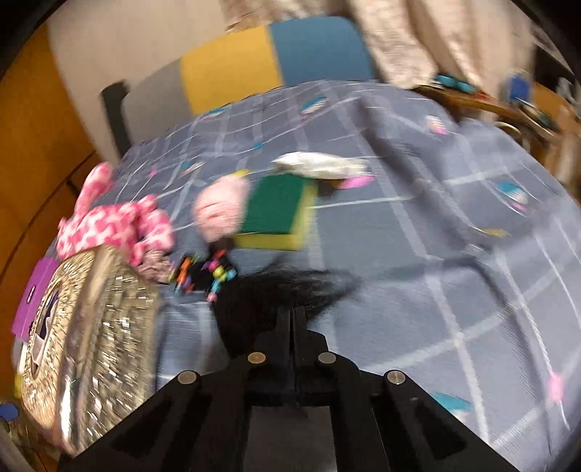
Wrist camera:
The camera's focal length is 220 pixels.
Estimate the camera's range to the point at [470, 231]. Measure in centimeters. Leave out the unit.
17.9
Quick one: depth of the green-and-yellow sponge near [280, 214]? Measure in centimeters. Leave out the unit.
22.0
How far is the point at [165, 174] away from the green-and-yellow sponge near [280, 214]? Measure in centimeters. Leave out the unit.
41.7
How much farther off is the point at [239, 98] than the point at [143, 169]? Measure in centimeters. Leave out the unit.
15.1
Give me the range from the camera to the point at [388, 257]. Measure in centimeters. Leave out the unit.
19.2
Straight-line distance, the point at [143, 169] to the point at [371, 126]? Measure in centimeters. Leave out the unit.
62.8
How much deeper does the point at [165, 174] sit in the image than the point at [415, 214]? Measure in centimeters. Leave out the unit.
25.3
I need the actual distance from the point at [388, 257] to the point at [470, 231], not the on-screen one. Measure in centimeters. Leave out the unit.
10.6
